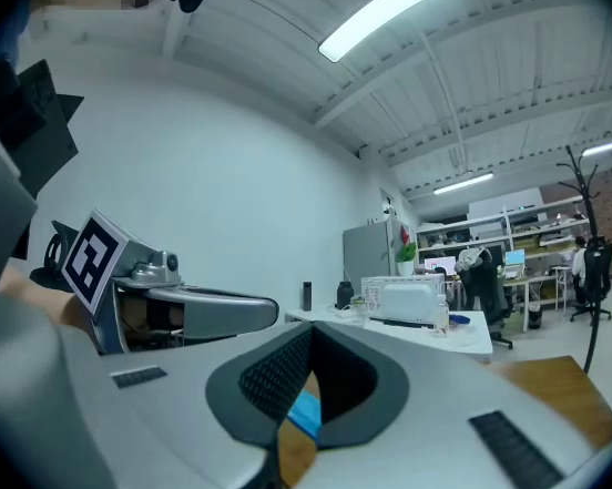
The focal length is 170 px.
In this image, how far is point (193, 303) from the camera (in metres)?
0.10

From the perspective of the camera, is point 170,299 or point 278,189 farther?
point 278,189

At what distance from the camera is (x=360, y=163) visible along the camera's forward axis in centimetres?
221.9

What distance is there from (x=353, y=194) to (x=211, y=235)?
1.64m

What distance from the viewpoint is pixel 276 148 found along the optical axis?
52.22 inches

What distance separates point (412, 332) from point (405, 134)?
246.8cm

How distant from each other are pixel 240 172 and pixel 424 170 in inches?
128.43

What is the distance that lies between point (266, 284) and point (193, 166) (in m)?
0.93

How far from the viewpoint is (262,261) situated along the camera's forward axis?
3.785 ft

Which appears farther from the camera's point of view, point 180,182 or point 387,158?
point 387,158

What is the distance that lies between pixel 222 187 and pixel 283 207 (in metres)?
0.48

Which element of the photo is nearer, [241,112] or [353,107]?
[241,112]

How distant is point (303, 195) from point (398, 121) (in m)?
1.67

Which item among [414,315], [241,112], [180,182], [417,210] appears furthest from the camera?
[417,210]

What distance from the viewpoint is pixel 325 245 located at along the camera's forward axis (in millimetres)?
1561

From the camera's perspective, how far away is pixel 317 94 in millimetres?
1411

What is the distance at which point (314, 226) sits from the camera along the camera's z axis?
149.8 centimetres

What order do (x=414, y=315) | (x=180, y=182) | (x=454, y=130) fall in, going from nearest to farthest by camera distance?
(x=414, y=315), (x=180, y=182), (x=454, y=130)

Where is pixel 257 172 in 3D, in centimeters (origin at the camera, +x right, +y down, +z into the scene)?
(-37.5, -55.1, 119.5)

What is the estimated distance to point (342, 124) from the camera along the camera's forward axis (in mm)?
1829

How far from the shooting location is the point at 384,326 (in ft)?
2.58

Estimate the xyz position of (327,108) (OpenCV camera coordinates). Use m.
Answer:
(0.225, -1.491, 1.491)

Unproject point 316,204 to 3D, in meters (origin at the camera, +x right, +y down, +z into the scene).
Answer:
(0.098, -0.378, 1.547)
